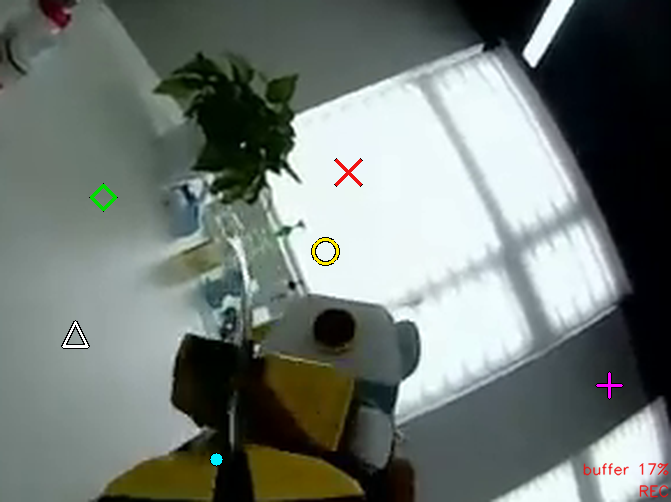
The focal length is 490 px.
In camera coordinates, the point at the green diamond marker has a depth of 61 centimeters.
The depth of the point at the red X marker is 261 centimeters.
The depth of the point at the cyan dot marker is 10 centimeters.
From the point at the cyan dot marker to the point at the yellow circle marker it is 244 centimeters.
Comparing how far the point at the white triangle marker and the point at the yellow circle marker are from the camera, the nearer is the point at the white triangle marker.
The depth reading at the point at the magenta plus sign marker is 249 centimeters.
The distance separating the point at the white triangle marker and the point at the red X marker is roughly 228 centimeters.
